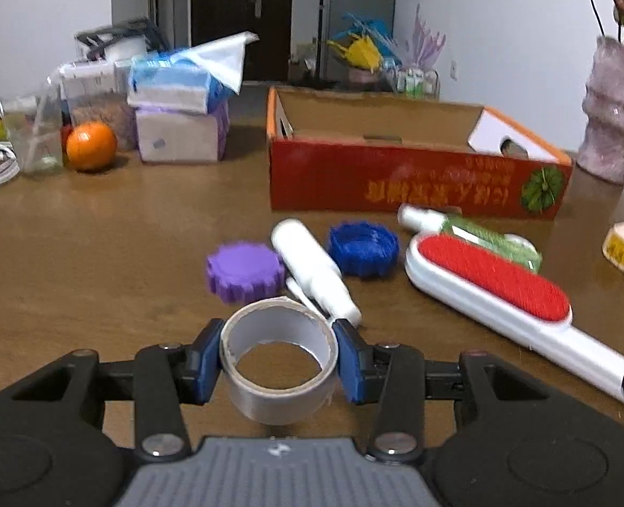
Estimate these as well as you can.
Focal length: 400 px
[request] So how far is the point at column 417, row 27 from the white spray bottle at column 315, row 272?
A. 1.540 m
B. 2.488 m
[reply] B.
[request] So how far is the purple cap at column 243, row 272 from the wooden table at column 81, row 259?
A. 0.144 m
B. 0.213 m
[reply] A.
[request] So how far is the blue cap at column 363, row 248 from the open red cardboard box at column 416, row 179?
A. 0.208 m
B. 0.101 m
[reply] B.
[request] So how far is the point at column 180, row 135 from the point at column 109, row 86?
A. 0.125 m
B. 0.238 m
[reply] A.
[request] So how far is the point at column 55, row 3 from the point at column 438, row 22?
A. 4.207 m
B. 2.486 m
[reply] B.
[request] So how far is the point at column 142, row 414 from the point at column 52, row 210?
A. 0.239 m
B. 0.877 m
C. 0.568 m
D. 0.369 m
[reply] D.
[request] which is nearer, the blue cap at column 363, row 248 or the white spray bottle at column 315, row 272
A. the white spray bottle
B. the blue cap
[reply] A.
[request] Is the purple cap at column 243, row 272 located more distant from the camera compared to the open red cardboard box at column 416, row 179?
A. Yes
B. No
[reply] B.
